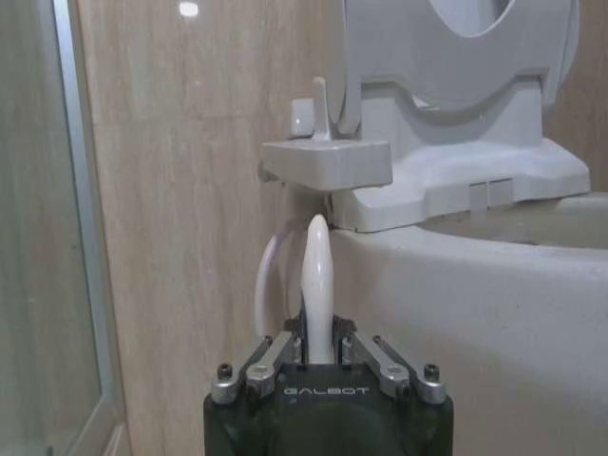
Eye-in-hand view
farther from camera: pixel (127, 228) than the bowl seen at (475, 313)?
yes
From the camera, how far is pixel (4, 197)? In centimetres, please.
46.9 cm
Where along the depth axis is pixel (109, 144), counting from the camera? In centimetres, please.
59.2 cm
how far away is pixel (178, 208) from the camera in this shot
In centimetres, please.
62.7 cm
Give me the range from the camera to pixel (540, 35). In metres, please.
0.434 m
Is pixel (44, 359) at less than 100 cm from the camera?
yes
